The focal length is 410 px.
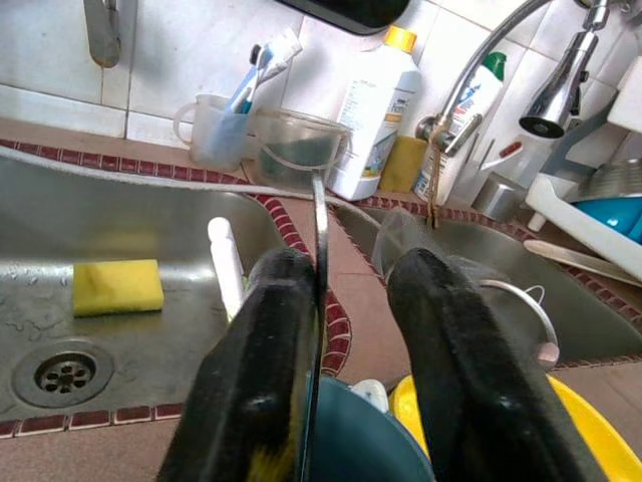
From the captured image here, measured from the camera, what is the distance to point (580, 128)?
2.354ft

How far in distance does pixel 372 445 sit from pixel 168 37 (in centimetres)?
49.8

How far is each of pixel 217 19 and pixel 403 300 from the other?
0.50 metres

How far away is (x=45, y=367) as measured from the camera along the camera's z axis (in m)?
0.39

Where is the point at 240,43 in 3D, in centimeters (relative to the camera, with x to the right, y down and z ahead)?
(-10.5, -24.6, 50.5)

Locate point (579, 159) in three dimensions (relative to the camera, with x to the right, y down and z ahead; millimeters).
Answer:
(500, -154, 778)

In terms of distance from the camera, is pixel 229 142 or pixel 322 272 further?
pixel 229 142

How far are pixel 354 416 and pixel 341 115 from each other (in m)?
0.47

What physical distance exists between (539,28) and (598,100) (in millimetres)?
210

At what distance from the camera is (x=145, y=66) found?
482 mm

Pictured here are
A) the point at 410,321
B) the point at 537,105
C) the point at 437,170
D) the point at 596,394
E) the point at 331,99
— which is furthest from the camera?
the point at 437,170

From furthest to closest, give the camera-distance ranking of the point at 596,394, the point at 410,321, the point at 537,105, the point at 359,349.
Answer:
the point at 537,105, the point at 596,394, the point at 359,349, the point at 410,321

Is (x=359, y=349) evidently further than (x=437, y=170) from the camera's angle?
No

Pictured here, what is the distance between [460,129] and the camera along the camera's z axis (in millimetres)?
606

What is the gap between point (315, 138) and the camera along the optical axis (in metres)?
0.49

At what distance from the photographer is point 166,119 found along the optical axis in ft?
1.71

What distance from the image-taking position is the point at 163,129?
1.722 feet

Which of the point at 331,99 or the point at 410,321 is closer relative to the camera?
the point at 410,321

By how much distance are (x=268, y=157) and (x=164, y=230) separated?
6.24 inches

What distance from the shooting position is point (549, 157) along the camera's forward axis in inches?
29.08

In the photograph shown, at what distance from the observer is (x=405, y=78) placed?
509 millimetres

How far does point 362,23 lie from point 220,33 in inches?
7.16

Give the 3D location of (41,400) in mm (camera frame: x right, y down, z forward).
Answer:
(-255, 147, 360)
